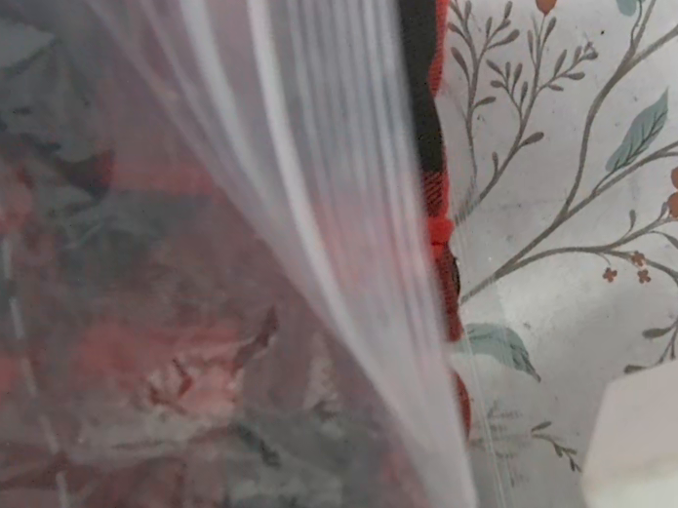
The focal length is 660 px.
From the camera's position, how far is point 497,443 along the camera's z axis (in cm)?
17.0

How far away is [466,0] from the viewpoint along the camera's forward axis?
6.81 inches

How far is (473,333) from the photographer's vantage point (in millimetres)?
171

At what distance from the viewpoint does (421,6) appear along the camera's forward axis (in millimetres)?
151

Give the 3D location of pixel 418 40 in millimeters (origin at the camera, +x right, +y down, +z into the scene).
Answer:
(19, -46, 151)

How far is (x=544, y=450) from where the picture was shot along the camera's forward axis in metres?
0.170

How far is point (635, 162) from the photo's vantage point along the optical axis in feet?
0.568

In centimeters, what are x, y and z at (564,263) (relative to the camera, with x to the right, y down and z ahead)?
(6.2, 0.3, 17.1)

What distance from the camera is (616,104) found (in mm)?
173

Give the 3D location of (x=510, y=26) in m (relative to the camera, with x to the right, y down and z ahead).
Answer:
(0.047, -0.058, 0.173)

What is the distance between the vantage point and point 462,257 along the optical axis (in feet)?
0.561

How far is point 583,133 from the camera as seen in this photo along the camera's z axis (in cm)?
17.3
